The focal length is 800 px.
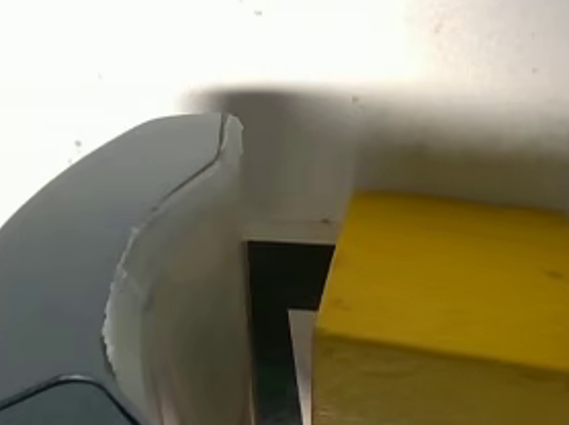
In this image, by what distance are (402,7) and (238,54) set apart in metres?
0.030

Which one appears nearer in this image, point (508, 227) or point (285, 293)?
point (508, 227)

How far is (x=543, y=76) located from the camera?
134 millimetres

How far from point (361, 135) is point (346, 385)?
4.7cm

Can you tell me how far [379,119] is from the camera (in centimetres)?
14.5

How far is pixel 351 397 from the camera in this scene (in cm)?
12.6

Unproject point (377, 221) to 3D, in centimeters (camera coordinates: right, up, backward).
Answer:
(1.6, -0.2, -14.5)

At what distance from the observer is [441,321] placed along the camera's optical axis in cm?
12.2

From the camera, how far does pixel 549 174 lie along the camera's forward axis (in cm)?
14.4

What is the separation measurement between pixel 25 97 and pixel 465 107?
0.086 meters

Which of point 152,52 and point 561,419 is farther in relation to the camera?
point 152,52

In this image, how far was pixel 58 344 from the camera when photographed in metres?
0.078

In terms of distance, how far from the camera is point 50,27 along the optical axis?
0.148 metres

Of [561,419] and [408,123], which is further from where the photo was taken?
[408,123]

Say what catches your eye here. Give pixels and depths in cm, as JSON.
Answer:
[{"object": "yellow cube", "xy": [459, 321], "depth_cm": 12.2}]

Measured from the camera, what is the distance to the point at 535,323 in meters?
0.122

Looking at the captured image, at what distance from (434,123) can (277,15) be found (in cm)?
3.4

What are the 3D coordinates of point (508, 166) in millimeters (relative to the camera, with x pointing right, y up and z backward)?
(40, 8, -145)
